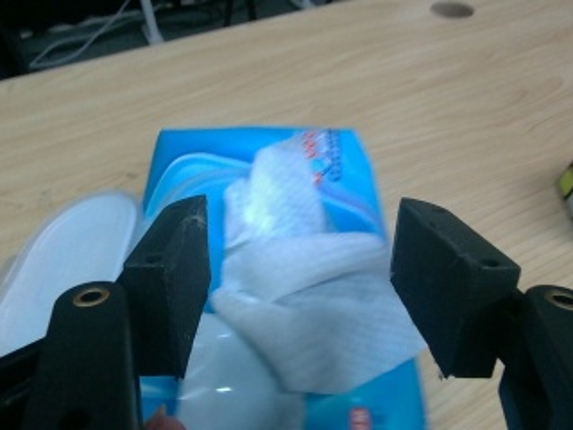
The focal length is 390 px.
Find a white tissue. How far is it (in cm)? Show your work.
Location: (305, 298)
Opposite edges: (227, 191), (383, 372)
Size in the image = √((383 − 227)² + (372 − 191)²) = 239 px
Actual size ≈ 9.3 cm
Depth = focal length × actual size ÷ size in the image = 390 × 9.3 ÷ 239 = 15.2 cm
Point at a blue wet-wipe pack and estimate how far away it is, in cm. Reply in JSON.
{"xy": [201, 156], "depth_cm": 19.3}
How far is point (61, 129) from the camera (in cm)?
33.6
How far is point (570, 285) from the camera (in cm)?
21.7
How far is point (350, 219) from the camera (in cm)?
17.7
